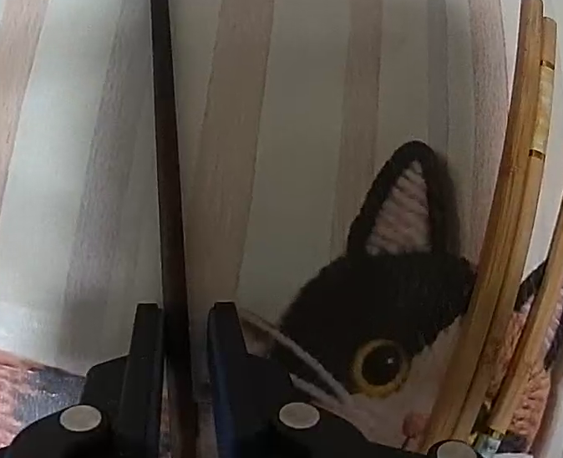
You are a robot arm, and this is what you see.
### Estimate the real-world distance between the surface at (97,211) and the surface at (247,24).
From the surface at (97,211) to the surface at (247,24) it is 0.079 metres.

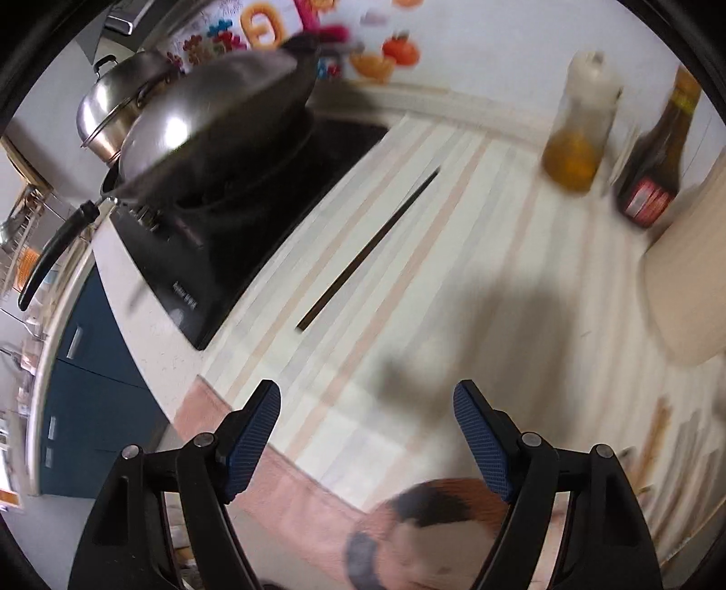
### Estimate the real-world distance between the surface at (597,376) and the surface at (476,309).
From the surface at (597,376) to the surface at (476,309) it is 0.138 metres.

